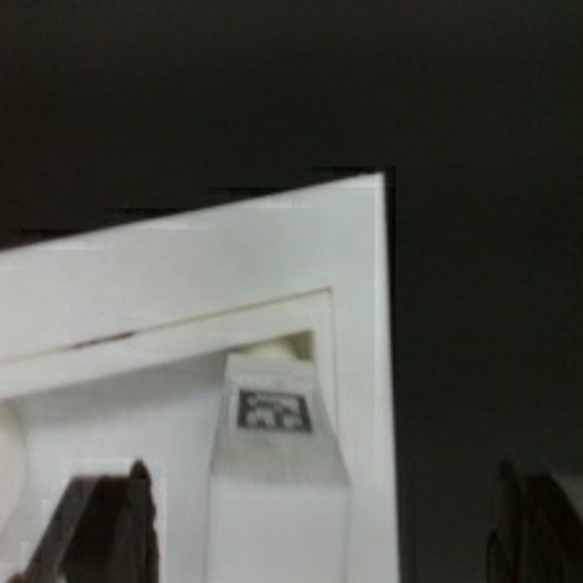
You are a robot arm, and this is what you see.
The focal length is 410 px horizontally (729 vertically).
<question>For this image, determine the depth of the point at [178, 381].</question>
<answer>The point at [178, 381] sits about 17.2 centimetres away.</answer>
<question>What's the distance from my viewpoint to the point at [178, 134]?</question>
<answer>Its depth is about 16.4 centimetres.</answer>
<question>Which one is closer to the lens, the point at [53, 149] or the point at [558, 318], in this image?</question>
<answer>The point at [53, 149] sits closer.</answer>
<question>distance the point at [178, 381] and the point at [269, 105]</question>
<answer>Around 7.4 centimetres.</answer>
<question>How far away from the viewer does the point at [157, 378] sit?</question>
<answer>About 17.1 centimetres.</answer>
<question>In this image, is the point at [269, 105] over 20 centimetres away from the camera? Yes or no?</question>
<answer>No</answer>
